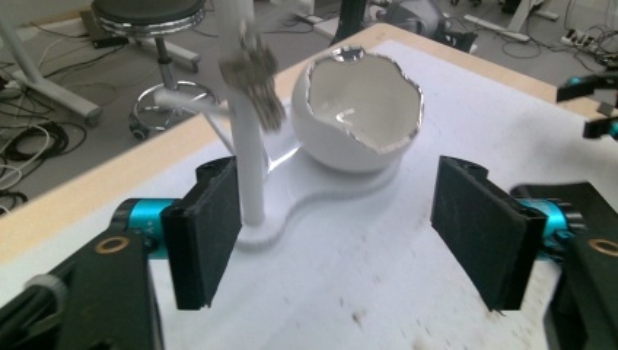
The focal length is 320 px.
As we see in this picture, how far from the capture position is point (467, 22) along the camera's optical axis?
7.539 ft

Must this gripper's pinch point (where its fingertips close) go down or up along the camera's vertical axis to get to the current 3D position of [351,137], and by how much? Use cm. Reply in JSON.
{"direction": "up", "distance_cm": 4.0}

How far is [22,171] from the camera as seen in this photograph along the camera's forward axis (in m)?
1.11

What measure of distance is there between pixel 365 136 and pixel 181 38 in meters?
1.86

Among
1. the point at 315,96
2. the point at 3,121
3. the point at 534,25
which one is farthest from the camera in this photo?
the point at 534,25

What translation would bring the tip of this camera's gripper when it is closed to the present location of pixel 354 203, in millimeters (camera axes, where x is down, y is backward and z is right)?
(22, -221, 39)

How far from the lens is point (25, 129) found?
1.23 meters

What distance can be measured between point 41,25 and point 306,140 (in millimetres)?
2337

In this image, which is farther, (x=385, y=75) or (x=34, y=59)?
(x=34, y=59)

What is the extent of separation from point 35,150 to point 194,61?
2.555 feet

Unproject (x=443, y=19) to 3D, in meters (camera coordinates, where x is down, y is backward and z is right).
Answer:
(-0.991, -2.003, 0.858)

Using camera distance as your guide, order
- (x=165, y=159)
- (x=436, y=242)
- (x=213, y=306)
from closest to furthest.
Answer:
(x=213, y=306) → (x=436, y=242) → (x=165, y=159)

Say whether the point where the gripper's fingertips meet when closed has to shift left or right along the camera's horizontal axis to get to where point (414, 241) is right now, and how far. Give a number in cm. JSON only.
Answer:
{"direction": "right", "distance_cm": 9.4}

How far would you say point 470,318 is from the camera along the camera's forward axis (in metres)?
0.26

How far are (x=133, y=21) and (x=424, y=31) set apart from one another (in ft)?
5.27

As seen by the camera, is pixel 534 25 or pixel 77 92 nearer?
pixel 77 92

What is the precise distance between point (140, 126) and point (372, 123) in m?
1.13

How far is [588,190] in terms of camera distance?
34.9 cm

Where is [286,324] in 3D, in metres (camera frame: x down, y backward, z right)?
(0.117, -0.247, -0.018)

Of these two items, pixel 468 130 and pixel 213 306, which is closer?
pixel 213 306

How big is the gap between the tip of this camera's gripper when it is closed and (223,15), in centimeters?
13.0

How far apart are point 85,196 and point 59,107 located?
1370 mm

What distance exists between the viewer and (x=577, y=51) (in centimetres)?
211.0

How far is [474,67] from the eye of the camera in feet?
1.95

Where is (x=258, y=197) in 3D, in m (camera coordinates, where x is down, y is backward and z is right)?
(0.019, -0.271, -0.043)

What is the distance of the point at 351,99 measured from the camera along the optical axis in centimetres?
36.1

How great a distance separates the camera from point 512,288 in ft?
0.24
